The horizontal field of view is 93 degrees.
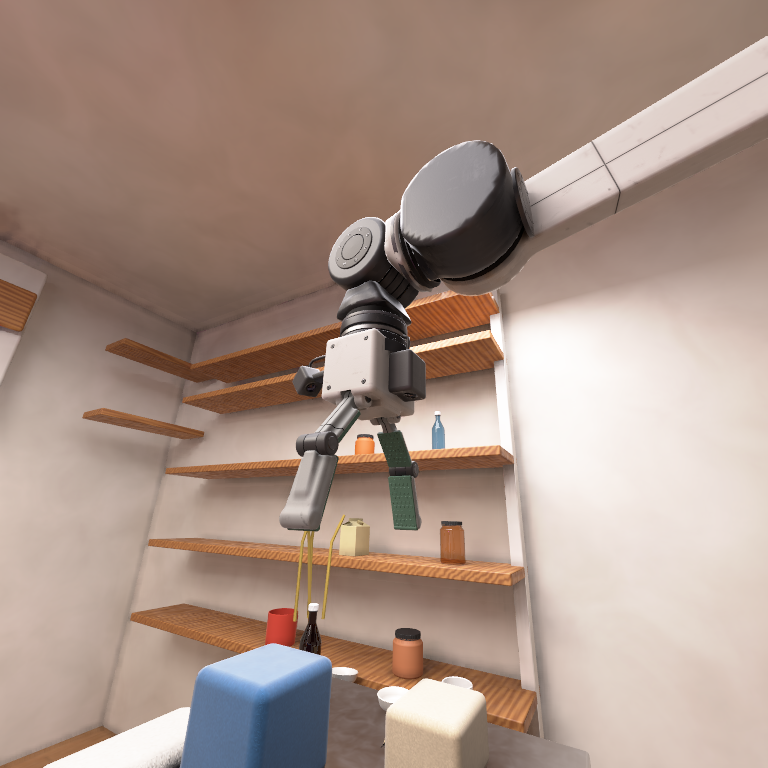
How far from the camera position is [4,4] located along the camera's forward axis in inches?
49.35

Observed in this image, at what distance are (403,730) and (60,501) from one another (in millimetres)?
2755

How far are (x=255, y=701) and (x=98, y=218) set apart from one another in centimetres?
262.4

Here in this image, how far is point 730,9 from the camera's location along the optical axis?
1.210m

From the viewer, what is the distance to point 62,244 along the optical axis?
2380mm

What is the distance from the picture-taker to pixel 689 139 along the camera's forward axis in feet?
0.793

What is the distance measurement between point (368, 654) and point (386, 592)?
0.848 ft

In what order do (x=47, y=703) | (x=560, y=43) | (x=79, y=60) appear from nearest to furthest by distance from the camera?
(x=560, y=43)
(x=79, y=60)
(x=47, y=703)

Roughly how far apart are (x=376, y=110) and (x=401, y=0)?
362 mm

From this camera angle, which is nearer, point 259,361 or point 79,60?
point 79,60

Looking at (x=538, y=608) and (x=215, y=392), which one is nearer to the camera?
(x=538, y=608)

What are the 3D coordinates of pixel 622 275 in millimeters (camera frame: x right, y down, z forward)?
(1121, -510, 1687)

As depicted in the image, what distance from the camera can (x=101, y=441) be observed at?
8.760 ft

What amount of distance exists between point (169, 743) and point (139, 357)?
2.501 m

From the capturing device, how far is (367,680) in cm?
133.8

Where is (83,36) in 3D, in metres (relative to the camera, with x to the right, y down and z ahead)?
(-1.114, -1.289, 1.332)

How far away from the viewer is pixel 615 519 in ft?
4.612

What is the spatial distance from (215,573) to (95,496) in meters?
1.089

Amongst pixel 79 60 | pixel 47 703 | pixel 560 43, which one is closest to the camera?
pixel 560 43

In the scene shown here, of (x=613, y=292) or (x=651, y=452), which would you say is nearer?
(x=651, y=452)

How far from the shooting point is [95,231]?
2260mm

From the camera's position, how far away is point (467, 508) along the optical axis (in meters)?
1.697

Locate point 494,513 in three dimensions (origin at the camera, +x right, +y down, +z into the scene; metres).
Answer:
(0.502, 0.588, 1.631)
